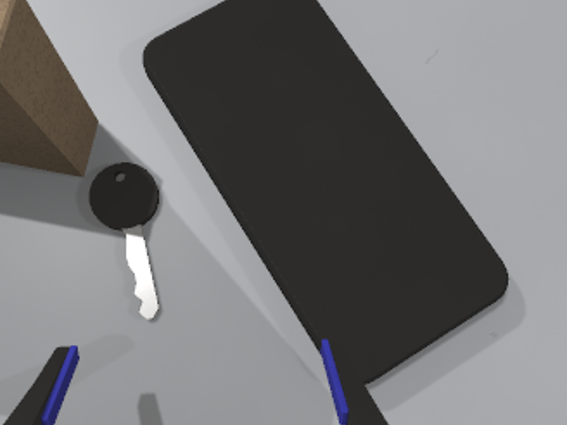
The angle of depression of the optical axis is 75 deg.
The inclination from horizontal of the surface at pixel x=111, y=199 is 0 deg.
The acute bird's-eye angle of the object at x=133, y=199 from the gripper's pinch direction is 86 deg.
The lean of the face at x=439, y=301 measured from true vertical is 90 deg.
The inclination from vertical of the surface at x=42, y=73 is 0 deg.
